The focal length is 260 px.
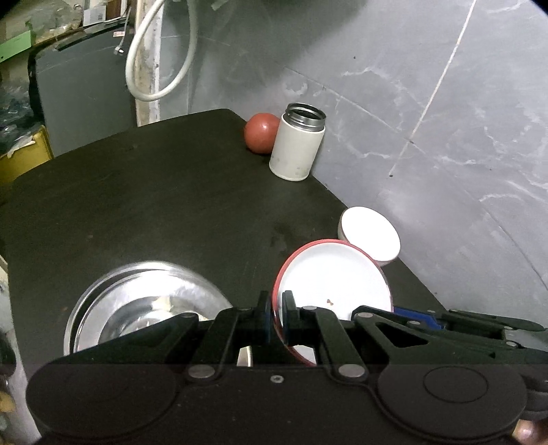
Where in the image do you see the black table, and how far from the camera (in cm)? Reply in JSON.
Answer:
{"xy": [136, 205], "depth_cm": 29.6}

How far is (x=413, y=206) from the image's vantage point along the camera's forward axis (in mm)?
297

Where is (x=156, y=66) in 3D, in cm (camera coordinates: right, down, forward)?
(-32.2, -45.5, 51.6)

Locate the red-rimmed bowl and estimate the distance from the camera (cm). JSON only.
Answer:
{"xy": [330, 284], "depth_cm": 18.4}

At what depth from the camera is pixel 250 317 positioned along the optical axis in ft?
0.349

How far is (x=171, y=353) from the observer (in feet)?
0.221

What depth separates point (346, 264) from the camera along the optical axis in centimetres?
18.3

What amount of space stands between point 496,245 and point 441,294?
11.5 cm

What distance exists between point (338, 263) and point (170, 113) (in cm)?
71.8

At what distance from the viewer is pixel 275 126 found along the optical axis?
37.8 cm

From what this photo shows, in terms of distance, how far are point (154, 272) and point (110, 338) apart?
3.02 inches

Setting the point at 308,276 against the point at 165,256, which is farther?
the point at 165,256

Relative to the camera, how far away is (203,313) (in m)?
0.215

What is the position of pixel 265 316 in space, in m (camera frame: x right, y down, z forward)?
(-0.005, 0.035, 0.110)

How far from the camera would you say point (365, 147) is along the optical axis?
31.8 cm

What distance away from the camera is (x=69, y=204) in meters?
0.268

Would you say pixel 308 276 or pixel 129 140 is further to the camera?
pixel 129 140

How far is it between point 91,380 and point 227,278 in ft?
0.723
